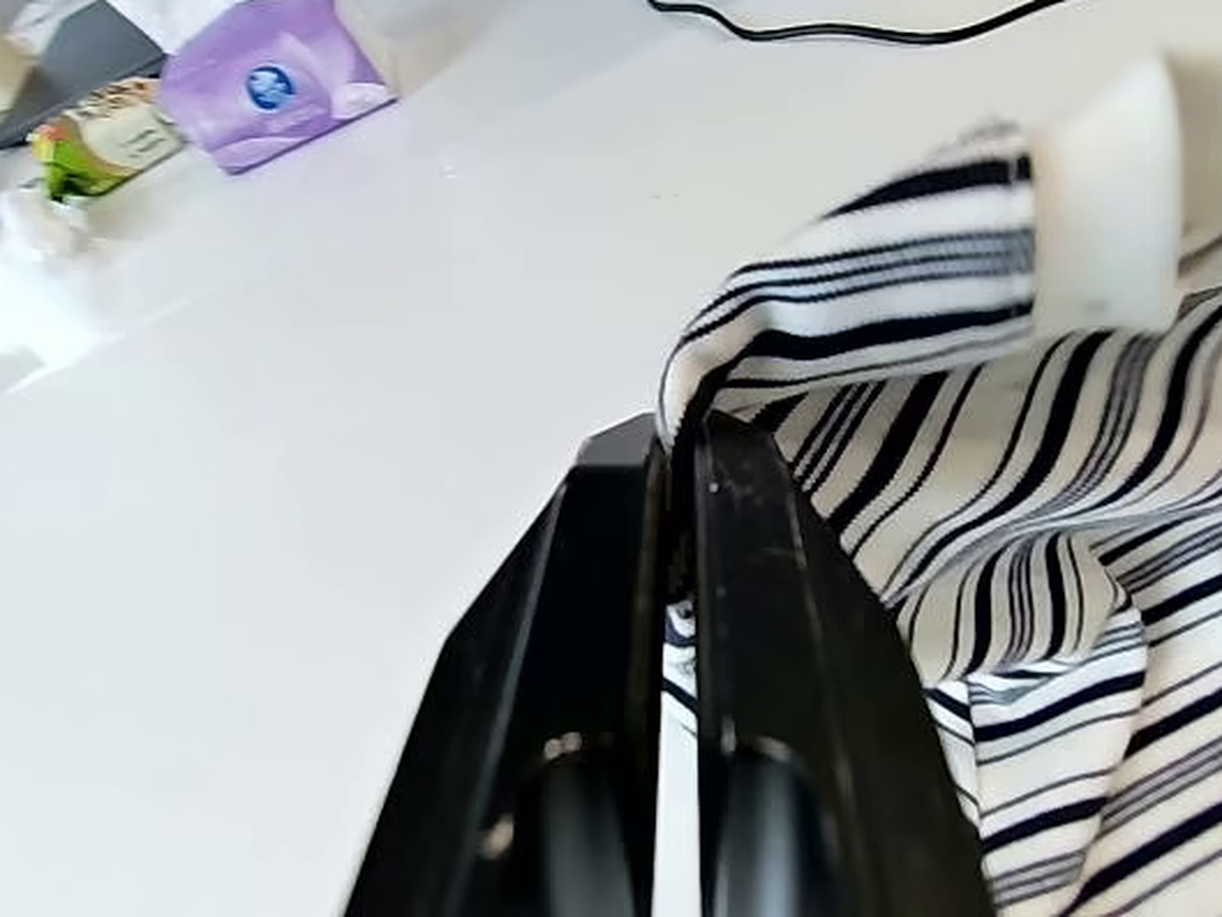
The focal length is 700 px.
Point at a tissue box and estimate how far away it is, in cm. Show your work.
Position in the image: (273, 75)
Endpoints: (173, 121), (350, 36)
Size in the image = √((350 - 173)² + (121 - 36)²) = 196 px
True size ≈ 10.9 cm
Depth = focal length × true size / size in the image = 700 × 10.9 / 196 = 38.9 cm
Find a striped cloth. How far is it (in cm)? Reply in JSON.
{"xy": [1146, 548], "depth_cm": 15.0}
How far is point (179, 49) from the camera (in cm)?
39.4
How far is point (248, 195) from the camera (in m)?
0.419
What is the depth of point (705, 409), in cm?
8.1
